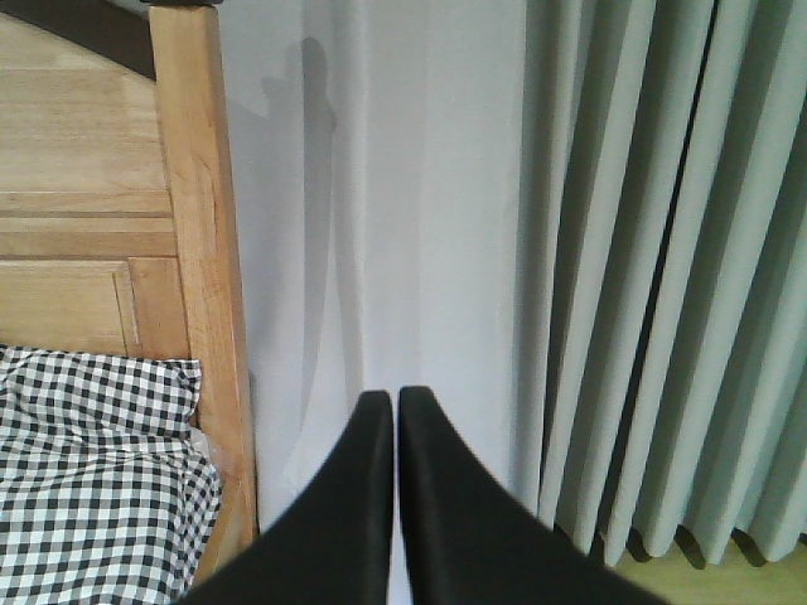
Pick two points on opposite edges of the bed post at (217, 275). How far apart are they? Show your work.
Real size ≈ 7.4 cm
Edge pixels: (182, 279), (239, 273)
Size in pixels = sqrt((239 - 182)^2 + (279 - 273)^2) = 57 px
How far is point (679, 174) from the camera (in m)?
0.966
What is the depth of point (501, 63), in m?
0.826
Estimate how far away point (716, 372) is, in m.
1.114
